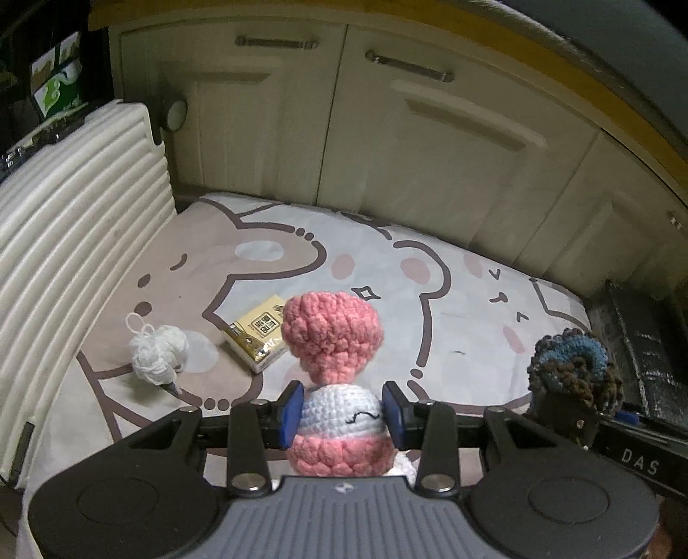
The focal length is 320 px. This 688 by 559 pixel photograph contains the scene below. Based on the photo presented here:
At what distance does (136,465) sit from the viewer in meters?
0.058

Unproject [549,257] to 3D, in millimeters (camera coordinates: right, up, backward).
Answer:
(357, 99, -470)

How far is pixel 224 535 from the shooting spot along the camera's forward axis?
4.4cm

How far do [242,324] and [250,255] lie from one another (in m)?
0.131

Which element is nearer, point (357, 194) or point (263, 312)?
point (263, 312)

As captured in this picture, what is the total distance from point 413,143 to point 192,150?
0.340 m

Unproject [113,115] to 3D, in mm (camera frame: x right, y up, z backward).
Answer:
(-279, 241, -257)

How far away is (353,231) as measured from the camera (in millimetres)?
466

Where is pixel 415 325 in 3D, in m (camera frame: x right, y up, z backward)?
(0.088, -0.014, -0.388)

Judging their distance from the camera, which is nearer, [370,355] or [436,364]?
[370,355]

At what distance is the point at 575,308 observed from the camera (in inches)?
19.00

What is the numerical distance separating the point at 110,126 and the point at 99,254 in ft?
0.508

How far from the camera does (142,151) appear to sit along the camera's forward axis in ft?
1.028

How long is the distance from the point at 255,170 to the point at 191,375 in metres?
0.325

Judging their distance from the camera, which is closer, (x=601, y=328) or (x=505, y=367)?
(x=505, y=367)

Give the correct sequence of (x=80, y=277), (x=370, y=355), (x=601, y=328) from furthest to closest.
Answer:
(x=601, y=328) > (x=80, y=277) > (x=370, y=355)

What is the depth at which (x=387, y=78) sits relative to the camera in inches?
12.23

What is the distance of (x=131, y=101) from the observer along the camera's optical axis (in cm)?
28.5

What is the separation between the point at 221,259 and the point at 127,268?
0.465ft

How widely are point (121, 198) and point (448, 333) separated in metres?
0.450

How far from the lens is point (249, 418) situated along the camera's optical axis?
0.296 ft

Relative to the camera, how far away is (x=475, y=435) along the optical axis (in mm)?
94

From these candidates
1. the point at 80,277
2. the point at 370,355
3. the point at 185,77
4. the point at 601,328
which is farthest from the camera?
the point at 601,328
